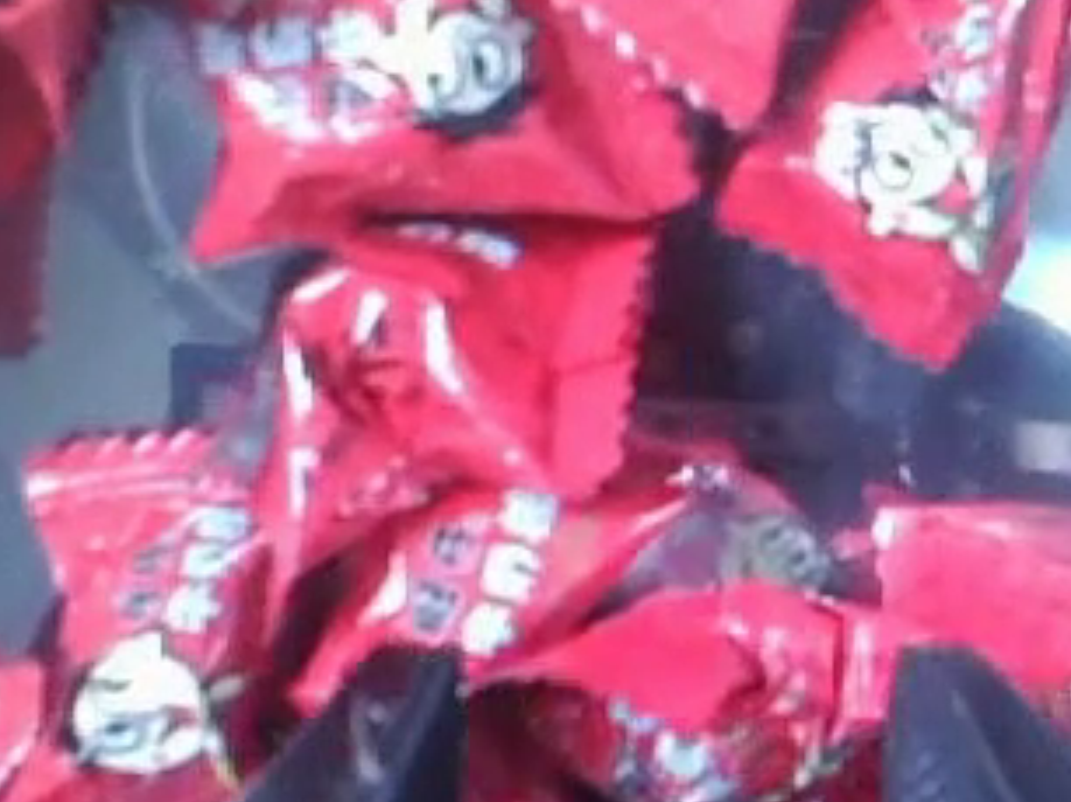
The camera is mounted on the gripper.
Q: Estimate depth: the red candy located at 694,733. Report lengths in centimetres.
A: 12.9
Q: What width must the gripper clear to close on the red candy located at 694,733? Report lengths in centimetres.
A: 2.4
